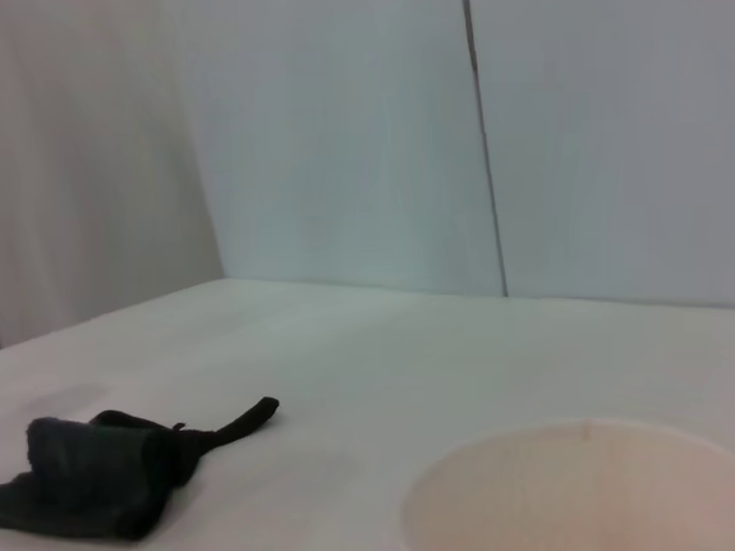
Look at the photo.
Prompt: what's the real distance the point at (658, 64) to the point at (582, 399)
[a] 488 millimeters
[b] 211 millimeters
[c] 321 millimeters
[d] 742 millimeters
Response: b

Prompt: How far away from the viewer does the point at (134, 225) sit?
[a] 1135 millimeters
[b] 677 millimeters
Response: a

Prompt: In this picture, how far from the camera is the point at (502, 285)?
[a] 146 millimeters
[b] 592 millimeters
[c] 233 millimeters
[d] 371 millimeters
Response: b

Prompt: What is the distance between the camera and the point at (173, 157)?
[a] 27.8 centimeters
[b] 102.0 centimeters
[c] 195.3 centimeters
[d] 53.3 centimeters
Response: b

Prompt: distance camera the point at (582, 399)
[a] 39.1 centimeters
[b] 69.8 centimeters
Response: a

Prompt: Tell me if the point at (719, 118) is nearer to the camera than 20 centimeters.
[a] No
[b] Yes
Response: a

